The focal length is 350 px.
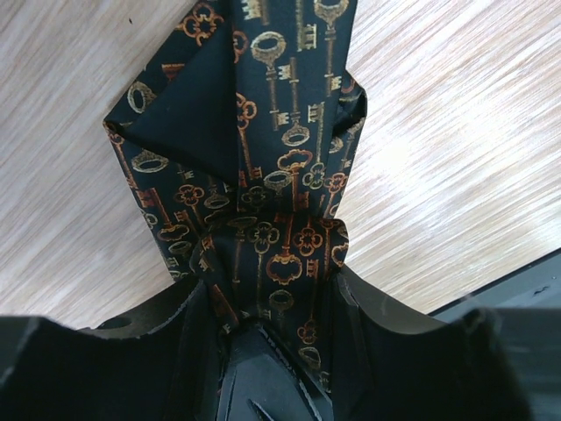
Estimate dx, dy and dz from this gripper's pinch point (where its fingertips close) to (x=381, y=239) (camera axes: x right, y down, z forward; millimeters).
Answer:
(56, -4, 31)

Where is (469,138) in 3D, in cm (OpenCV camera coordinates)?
(7.8, -3.1, 14.2)

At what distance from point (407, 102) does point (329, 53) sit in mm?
45

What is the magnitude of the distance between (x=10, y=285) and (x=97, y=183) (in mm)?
73

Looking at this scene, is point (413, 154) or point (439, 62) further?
point (413, 154)

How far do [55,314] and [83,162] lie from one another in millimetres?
99

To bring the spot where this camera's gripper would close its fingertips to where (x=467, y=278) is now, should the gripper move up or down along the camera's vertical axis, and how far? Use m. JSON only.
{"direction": "down", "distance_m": 0.027}

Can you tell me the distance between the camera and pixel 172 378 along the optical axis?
0.07 m

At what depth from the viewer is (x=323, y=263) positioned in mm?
114

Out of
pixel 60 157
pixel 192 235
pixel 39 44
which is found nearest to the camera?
pixel 39 44

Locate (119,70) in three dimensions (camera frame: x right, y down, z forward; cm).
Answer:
(-4.5, -4.0, 9.6)

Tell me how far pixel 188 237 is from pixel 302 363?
0.06m

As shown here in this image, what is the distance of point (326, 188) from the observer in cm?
12.5

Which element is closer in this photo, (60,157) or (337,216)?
(60,157)

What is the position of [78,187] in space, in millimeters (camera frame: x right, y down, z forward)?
(-71, -9, 120)

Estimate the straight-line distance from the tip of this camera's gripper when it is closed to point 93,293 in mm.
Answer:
90

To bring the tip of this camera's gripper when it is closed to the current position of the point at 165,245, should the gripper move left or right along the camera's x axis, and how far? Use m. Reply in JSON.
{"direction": "left", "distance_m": 0.042}

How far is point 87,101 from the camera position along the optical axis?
0.10m

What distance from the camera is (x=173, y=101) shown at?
10.0cm

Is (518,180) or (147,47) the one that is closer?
(147,47)

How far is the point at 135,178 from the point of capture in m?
0.11

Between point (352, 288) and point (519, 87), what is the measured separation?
0.10m

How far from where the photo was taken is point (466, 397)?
0.04 metres

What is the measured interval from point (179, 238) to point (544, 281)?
0.28 metres

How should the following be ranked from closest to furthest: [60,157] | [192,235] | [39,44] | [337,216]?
[39,44] → [60,157] → [192,235] → [337,216]

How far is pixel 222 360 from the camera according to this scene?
12.2 centimetres

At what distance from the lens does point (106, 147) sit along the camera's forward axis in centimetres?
11.1
